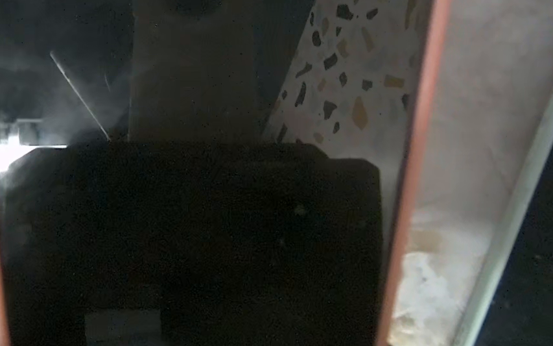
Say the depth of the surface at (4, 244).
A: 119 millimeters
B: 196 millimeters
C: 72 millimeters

C

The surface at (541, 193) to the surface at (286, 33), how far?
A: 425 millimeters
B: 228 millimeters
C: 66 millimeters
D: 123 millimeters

D

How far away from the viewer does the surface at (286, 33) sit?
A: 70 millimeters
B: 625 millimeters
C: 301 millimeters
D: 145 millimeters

A

